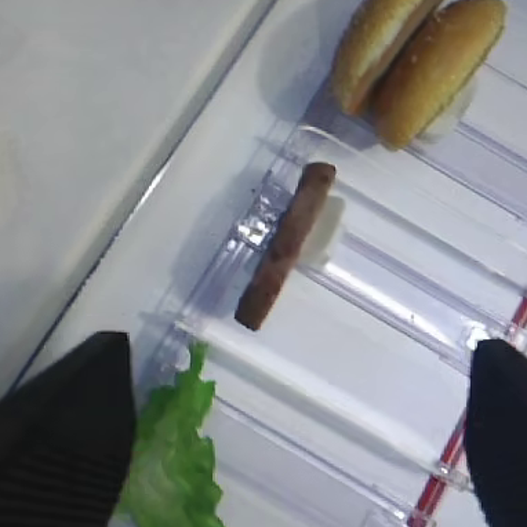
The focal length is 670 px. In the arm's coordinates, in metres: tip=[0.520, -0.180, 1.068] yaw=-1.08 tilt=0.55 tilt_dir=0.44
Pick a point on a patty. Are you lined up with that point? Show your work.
Patty: at (286, 246)
Spot straight below the gripper: (288, 353)
Error right in the picture ≈ -0.003 m
Error up in the picture ≈ 0.047 m
Picture right, in the arm's axes = (cos(yaw), sin(yaw)) = (cos(-1.08), sin(-1.08)) = (0.471, -0.882)
Picture up, in the arm's axes = (-sin(yaw), cos(yaw)) = (0.882, 0.471)
Move = error right × picture right + error up × picture up = -0.003 × (0.471, -0.882) + 0.047 × (0.882, 0.471) = (0.040, 0.025) m
Goal = tip + move = (0.520, -0.180) + (0.040, 0.025) = (0.560, -0.155) m
Distance to move = √(0.040² + 0.025²) = 0.047 m
Lined up (within 0.02 m)? 0.047 ≥ 0.02, so no
